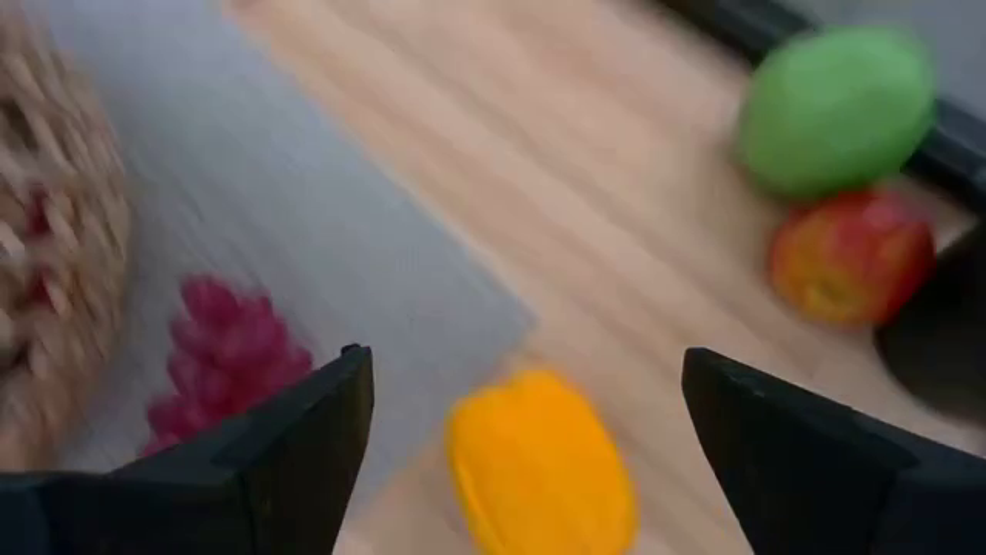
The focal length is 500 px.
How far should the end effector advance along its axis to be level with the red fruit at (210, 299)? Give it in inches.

4.6 in

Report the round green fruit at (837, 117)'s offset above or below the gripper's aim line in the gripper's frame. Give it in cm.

up 4.6 cm

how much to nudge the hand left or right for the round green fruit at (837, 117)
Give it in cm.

right 14.8 cm

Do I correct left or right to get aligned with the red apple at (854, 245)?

right

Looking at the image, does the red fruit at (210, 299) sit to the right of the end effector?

no

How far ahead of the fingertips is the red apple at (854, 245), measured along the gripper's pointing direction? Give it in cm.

11.3 cm

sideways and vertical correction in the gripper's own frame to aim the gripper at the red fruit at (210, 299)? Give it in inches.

left 5.6 in, down 1.3 in

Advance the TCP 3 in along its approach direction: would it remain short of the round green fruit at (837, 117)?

yes

